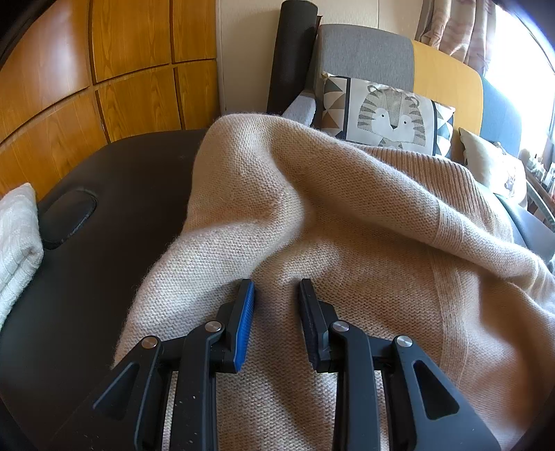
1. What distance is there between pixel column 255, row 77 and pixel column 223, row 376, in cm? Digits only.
116.3
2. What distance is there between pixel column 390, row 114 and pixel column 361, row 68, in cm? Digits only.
22.8
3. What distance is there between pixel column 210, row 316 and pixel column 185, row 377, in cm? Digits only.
5.2
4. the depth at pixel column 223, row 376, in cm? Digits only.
8.2
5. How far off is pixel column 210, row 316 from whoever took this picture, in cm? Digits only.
10.0
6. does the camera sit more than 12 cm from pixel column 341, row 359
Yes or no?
no
